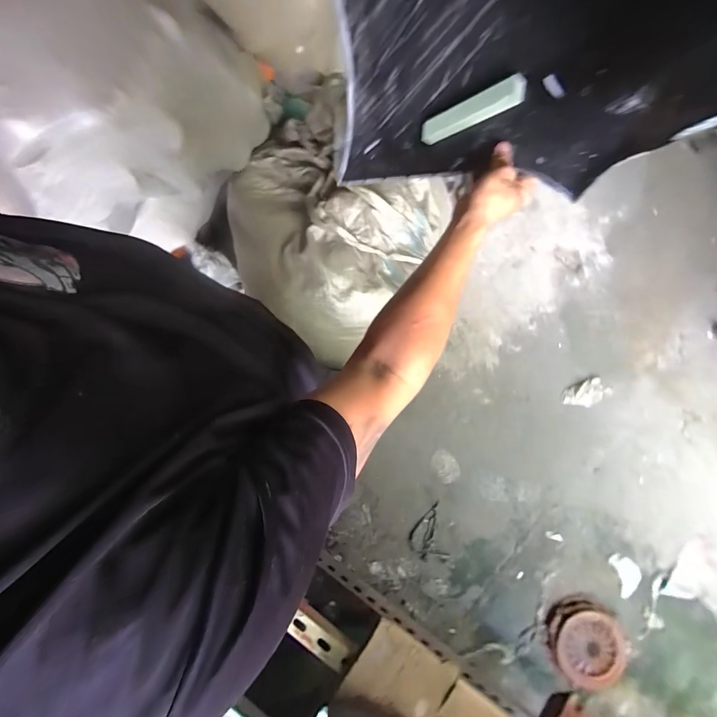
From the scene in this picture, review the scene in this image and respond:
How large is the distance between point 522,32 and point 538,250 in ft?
4.184

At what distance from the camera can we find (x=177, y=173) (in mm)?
855

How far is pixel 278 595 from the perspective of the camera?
0.179 metres

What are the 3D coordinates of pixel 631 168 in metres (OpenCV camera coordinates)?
(1.227, -0.852, 1.518)

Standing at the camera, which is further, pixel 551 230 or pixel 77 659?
pixel 551 230

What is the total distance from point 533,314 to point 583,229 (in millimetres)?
472

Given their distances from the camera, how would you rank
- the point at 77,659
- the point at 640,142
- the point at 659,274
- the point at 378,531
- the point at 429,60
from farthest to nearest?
the point at 659,274
the point at 378,531
the point at 429,60
the point at 640,142
the point at 77,659

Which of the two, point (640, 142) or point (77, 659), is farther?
point (640, 142)

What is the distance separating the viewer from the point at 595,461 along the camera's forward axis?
1.324 metres

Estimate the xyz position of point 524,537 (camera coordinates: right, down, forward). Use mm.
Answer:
(627, 676, 1276)

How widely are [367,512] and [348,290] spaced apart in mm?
890

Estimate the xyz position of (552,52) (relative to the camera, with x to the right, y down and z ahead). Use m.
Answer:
(0.236, -0.371, 0.410)

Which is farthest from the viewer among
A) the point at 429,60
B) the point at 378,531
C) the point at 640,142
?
the point at 378,531

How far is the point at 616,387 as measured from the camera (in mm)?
1406

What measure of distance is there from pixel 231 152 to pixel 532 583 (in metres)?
1.751

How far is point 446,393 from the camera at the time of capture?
142.5cm

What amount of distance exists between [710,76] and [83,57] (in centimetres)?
94.5

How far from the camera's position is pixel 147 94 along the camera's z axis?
0.696 metres

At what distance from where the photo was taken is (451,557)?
1.281 metres

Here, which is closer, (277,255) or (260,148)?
(277,255)

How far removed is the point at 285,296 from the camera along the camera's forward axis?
2.927 ft

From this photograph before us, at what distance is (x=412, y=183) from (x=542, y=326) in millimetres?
879

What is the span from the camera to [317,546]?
0.223 metres
